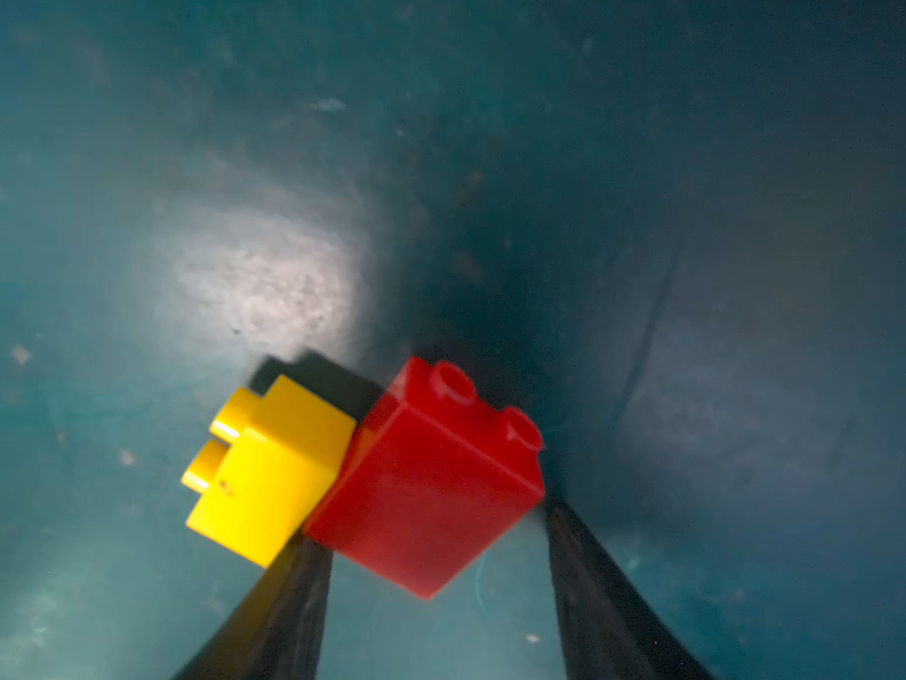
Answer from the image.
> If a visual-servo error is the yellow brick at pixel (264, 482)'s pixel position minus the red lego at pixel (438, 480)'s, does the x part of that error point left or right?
left
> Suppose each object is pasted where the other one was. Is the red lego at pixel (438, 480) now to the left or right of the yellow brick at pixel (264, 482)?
left
